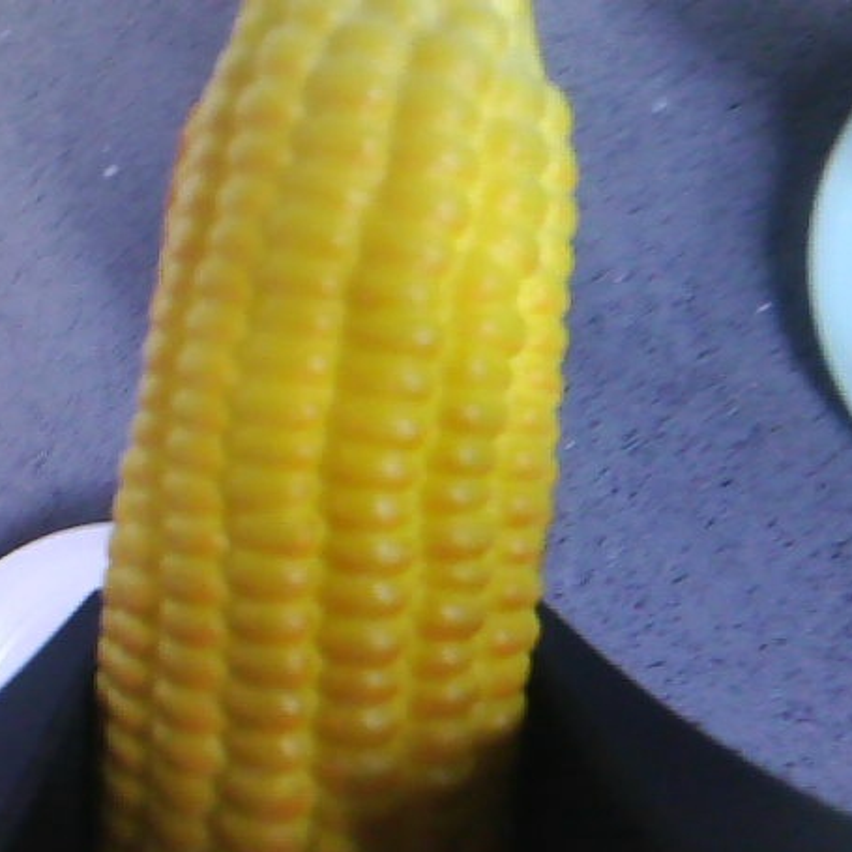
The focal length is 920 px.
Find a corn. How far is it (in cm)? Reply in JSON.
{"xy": [319, 626], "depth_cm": 8.1}
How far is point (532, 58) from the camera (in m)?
0.09
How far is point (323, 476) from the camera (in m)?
0.08
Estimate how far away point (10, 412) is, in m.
0.39
